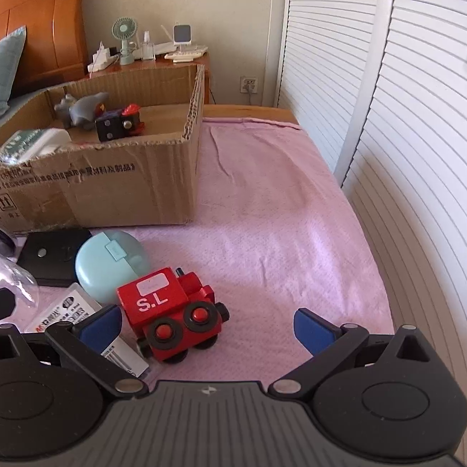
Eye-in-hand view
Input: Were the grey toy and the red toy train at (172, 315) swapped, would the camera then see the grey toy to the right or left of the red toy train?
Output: right
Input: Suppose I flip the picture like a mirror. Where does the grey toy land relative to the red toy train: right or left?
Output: right
